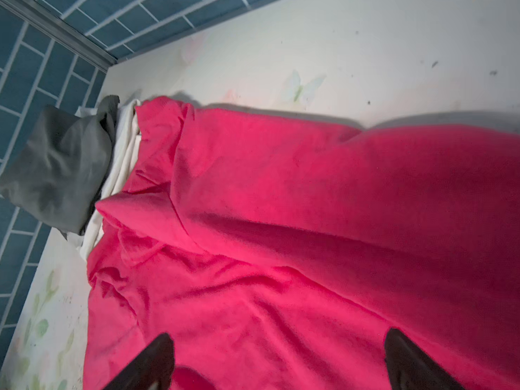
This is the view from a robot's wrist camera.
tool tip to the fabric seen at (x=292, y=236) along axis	3.5in
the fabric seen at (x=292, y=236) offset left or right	Right: 0.6in
